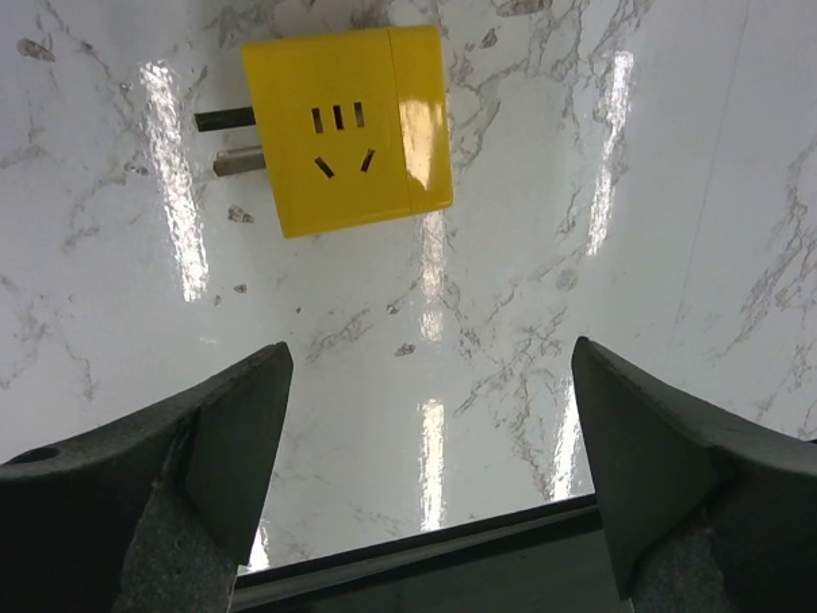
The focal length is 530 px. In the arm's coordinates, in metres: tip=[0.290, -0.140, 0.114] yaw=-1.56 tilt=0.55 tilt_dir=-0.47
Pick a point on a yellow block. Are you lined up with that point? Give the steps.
Yellow block: at (348, 104)
Spot straight below the gripper: (369, 246)
Gap right in the picture ≈ -0.012 m
Gap up in the picture ≈ 0.065 m
Picture right, in the arm's axes = (cos(yaw), sin(yaw)) = (cos(-1.56), sin(-1.56)) = (0.011, -1.000)
Picture up, in the arm's axes = (-sin(yaw), cos(yaw)) = (1.000, 0.011)
Move = gap right * picture right + gap up * picture up = -0.012 * (0.011, -1.000) + 0.065 * (1.000, 0.011) = (0.065, 0.013) m
Goal = tip + move = (0.290, -0.140) + (0.065, 0.013) = (0.355, -0.127) m
Length of the move = sqrt(0.065^2 + 0.013^2) = 0.066 m
Lined up (within 0.02 m)? 0.066 >= 0.02, so no
